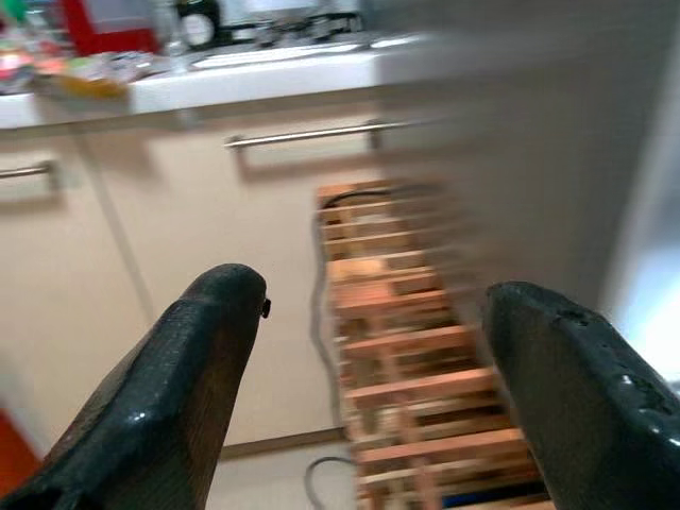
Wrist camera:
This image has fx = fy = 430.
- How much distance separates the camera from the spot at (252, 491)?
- 85.5 cm.
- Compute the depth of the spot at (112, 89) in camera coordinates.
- 48.8 cm.
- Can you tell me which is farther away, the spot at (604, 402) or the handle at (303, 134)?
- The handle at (303, 134).
